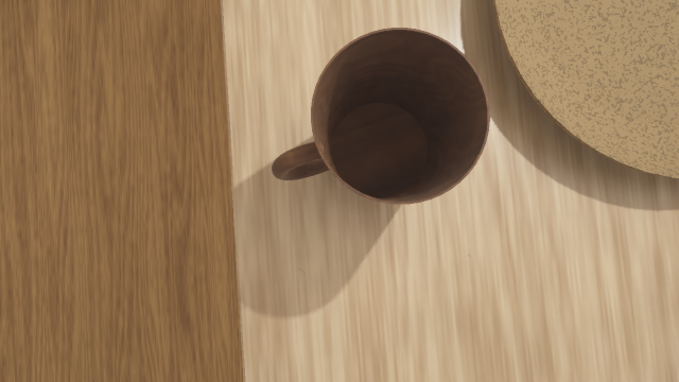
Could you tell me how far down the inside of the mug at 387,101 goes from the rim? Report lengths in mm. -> 109 millimetres
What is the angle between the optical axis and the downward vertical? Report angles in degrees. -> 4 deg
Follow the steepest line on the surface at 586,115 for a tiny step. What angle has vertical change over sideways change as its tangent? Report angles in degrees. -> 22 deg
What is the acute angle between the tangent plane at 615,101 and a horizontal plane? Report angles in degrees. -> 0 deg
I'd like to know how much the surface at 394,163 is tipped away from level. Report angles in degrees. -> 0 deg
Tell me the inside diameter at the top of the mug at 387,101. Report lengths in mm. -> 87 millimetres
